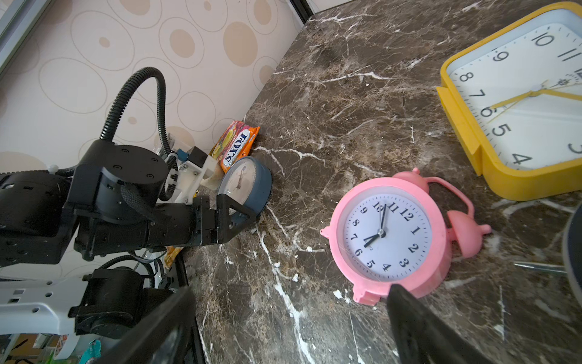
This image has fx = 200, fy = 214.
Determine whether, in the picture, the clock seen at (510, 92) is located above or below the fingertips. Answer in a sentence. The clock seen at (510, 92) appears above the fingertips in the picture.
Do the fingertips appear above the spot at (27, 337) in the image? Yes.
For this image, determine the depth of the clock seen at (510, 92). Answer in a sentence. I'd estimate 7.2 inches.
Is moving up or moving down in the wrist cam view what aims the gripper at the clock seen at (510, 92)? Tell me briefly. Direction: up.
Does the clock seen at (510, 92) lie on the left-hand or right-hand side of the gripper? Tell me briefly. Right, as far as I can tell.
